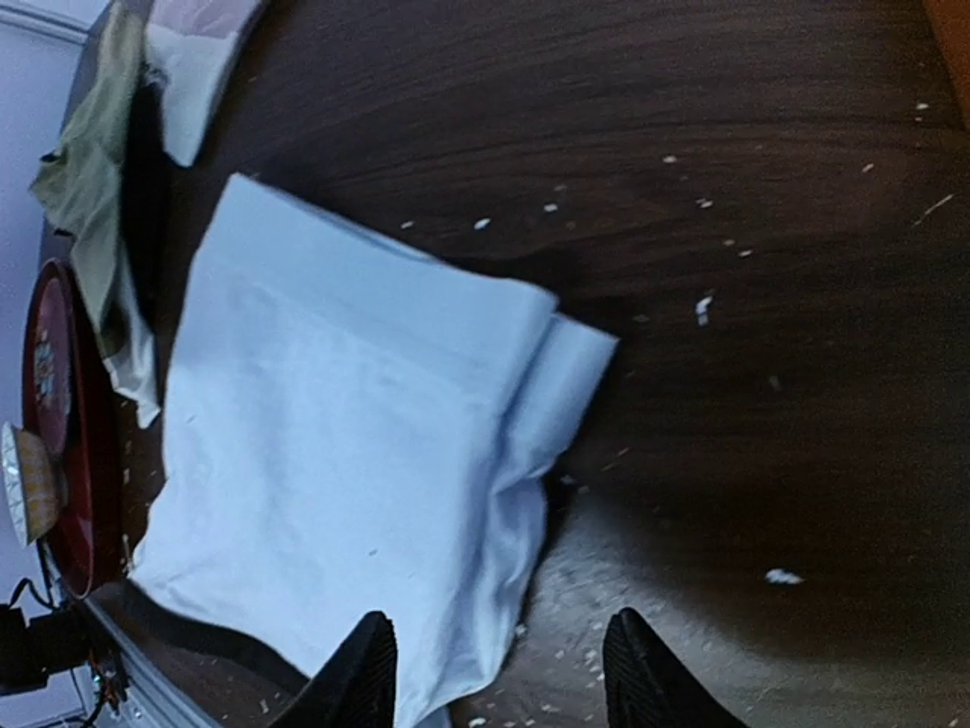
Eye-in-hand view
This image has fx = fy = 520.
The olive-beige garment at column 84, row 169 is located 35.7 cm from the end effector's fingertips.
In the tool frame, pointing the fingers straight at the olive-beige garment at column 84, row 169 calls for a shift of 26.7 cm left and 10.4 cm up.
